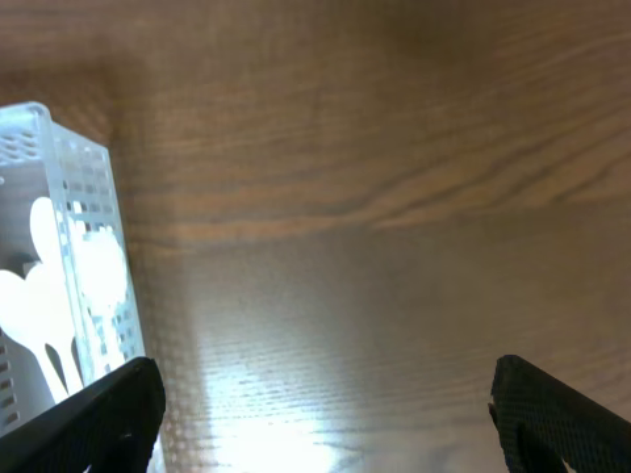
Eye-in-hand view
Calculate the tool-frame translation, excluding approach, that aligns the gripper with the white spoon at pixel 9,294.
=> 23.8 cm to the left, 10.5 cm down.
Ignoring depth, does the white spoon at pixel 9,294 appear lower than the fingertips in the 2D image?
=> No.
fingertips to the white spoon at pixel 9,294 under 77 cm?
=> Yes.
